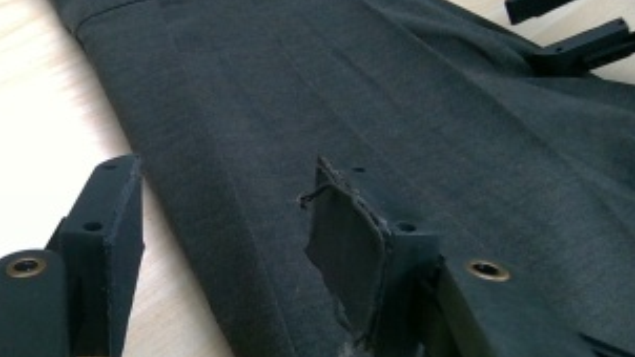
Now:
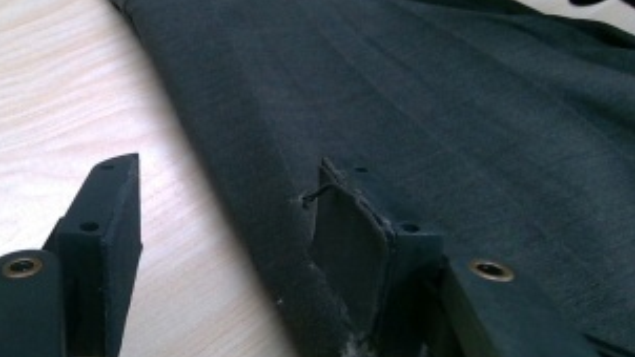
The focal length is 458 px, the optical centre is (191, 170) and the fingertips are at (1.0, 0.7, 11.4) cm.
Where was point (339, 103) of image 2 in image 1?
[302, 133]
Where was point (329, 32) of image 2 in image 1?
[294, 47]
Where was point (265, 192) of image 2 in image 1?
[222, 240]
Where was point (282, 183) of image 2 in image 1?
[239, 232]
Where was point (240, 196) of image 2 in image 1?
[197, 242]
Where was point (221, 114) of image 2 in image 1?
[176, 153]
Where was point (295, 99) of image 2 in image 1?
[256, 131]
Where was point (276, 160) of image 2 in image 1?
[232, 205]
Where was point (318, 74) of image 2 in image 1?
[280, 100]
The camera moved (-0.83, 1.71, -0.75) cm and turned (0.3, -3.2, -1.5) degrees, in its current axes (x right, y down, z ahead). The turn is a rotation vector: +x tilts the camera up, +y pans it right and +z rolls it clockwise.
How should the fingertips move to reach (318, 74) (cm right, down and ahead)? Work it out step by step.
In image 1: (280, 100)
Lens distortion: small
With the camera's turn undone = (280, 100) rotated by (-0.3, 3.2, 1.5) degrees = (309, 104)
Disparity in y = 104 - 74 = 30 px
Pixels from centre = 104 - 170 = -66 px
Depth = (focal length * move down - pixels from centre * move ahead) / disparity = (458 * 1.71 - (-66) * (-0.75)) / 30 = (783.18 - 49.5) / 30 = 733.68 / 30 = 24.5 cm
Right of the camera = (x - centre x) * depth / focal length = (318 - 191) * 24.5 / 458 = 6.8 cm
Down from the camera = (y - centre y) * depth / focal length = (74 - 170) * 24.5 / 458 = -5.1 cm
From the fingertips = (right, down, depth) - fingertips = (6.8, -5.1, 24.5) - (1.0, 0.7, 11.4) = (5.8, -5.8, 13.1) cm
Between the fingers? no
